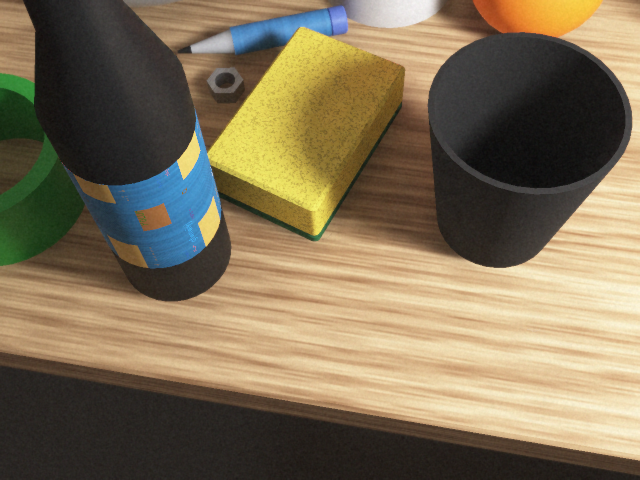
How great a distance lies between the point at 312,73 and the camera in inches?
17.51

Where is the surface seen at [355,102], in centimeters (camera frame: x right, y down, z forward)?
(1.9, -7.5, 43.4)

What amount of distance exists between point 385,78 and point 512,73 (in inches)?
3.05

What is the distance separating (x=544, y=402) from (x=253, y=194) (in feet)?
0.60

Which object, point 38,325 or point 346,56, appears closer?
point 38,325

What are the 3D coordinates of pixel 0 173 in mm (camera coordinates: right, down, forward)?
(-186, -39, 463)

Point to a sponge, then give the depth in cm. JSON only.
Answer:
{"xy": [306, 132], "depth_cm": 42.6}

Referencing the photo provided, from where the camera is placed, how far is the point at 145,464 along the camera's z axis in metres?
1.29

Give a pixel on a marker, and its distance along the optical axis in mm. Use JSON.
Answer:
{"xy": [271, 32], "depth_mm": 487}

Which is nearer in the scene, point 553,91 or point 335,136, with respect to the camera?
point 553,91

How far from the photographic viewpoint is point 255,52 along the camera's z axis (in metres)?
0.50

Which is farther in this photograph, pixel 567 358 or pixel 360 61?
pixel 360 61

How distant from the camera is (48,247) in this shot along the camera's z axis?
438 millimetres

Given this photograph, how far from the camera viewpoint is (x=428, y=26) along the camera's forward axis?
50.6 centimetres

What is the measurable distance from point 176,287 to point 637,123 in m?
0.28

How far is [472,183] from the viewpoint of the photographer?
34.4 centimetres

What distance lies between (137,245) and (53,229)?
9.0 cm

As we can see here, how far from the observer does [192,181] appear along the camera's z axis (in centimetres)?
34.4

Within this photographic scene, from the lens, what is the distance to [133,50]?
0.28 m
